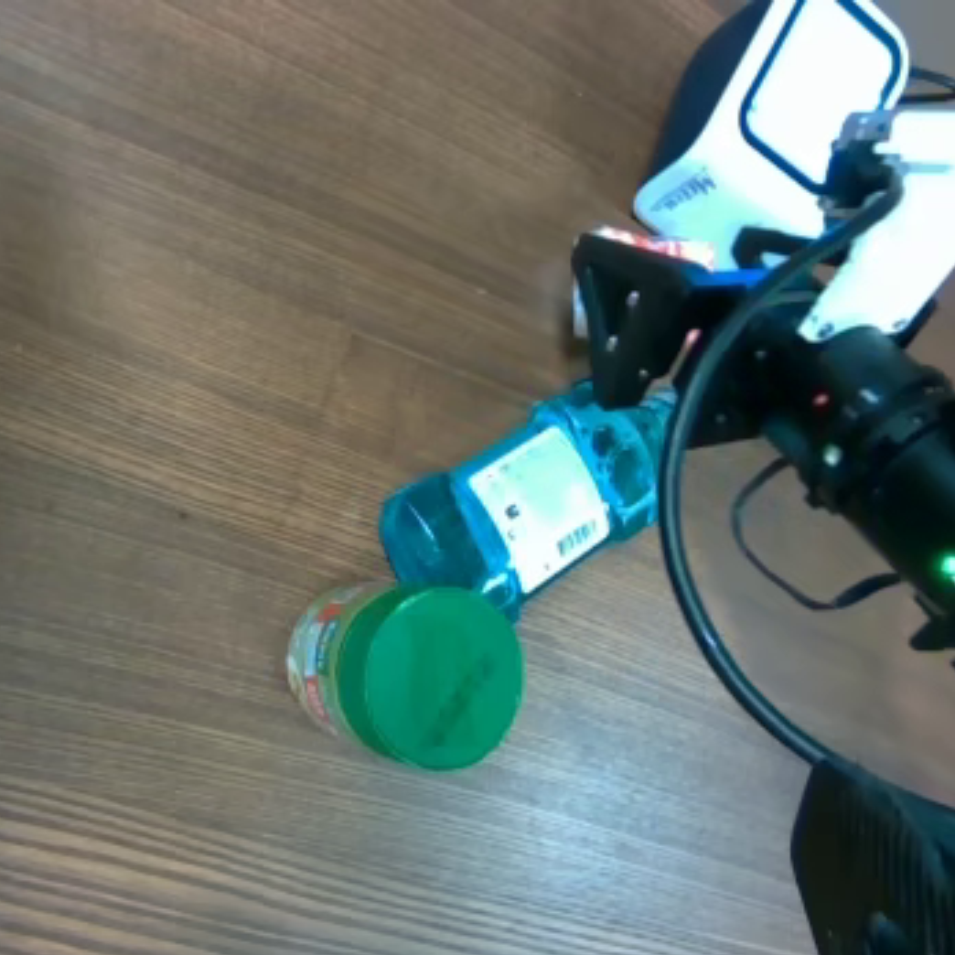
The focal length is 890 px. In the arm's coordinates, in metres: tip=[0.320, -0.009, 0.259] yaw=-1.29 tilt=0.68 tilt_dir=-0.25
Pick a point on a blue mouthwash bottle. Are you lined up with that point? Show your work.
Blue mouthwash bottle: pixel (495, 522)
Spot straight below the gripper: (80, 656)
Error right in the picture ≈ 0.167 m
Error up in the picture ≈ 0.058 m
Picture right, in the arm's axes = (cos(yaw), sin(yaw)) = (cos(-1.29), sin(-1.29)) = (0.277, -0.961)
Picture up, in the arm's axes = (-sin(yaw), cos(yaw)) = (0.961, 0.277)
Move = error right * picture right + error up * picture up = 0.167 * (0.277, -0.961) + 0.058 * (0.961, 0.277) = (0.102, -0.144) m
Target = tip + move = (0.320, -0.009) + (0.102, -0.144) = (0.422, -0.153) m
Length of the move = sqrt(0.102^2 + (-0.144)^2) = 0.176 m
Lined up (within 0.02 m)? 0.176 >= 0.02, so no
